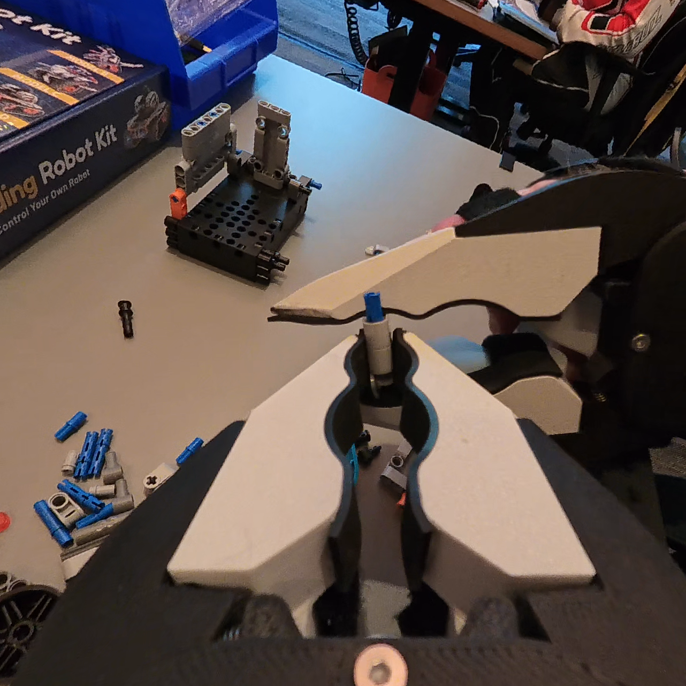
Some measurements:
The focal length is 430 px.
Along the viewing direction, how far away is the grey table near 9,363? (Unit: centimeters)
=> 24.2
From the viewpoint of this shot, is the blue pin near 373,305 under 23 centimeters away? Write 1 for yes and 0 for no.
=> 1
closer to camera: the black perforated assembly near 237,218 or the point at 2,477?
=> point at 2,477
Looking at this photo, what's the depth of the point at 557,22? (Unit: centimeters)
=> 154.4
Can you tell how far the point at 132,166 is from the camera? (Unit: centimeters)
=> 37.2
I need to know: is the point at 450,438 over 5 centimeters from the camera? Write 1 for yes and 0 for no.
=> 1
